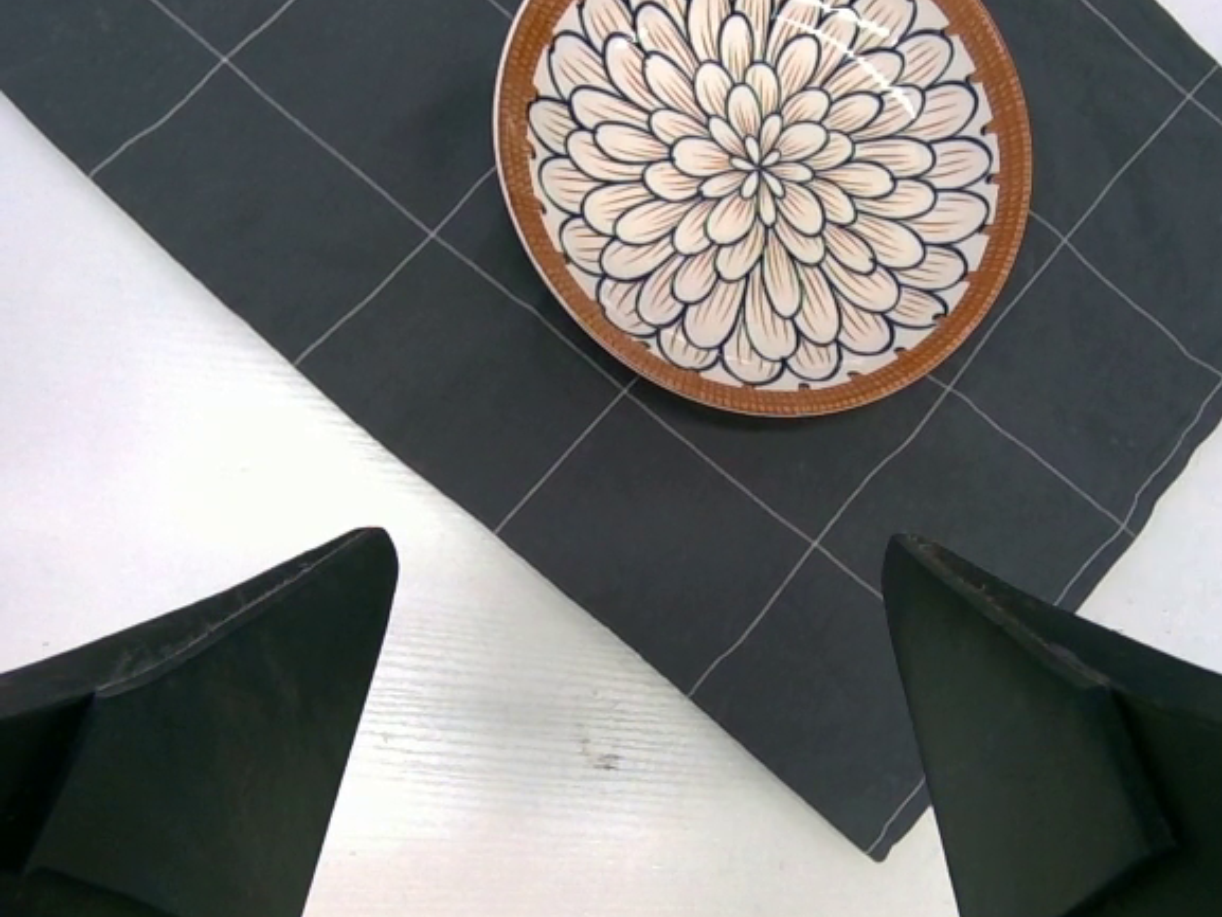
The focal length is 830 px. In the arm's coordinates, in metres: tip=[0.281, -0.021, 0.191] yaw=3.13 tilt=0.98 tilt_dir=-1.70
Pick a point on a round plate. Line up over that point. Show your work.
Round plate: at (761, 153)
Going straight down, the gripper lands at: (576, 533)
Gap right in the image ≈ 0.071 m
Gap up in the image ≈ 0.153 m
Image right, in the arm's axes = (cos(yaw), sin(yaw)) = (cos(3.13), sin(3.13)) = (-1.000, 0.012)
Image up, in the arm's axes = (-sin(yaw), cos(yaw)) = (-0.012, -1.000)
Move = gap right × image right + gap up × image up = 0.071 × (-1.000, 0.012) + 0.153 × (-0.012, -1.000) = (-0.073, -0.152) m
New position = tip + move = (0.281, -0.021) + (-0.073, -0.152) = (0.208, -0.173) m
Distance to move = √((-0.073)² + (-0.152)²) = 0.169 m
Lined up before moving (within 0.02 m)? 0.169 ≥ 0.02, so no
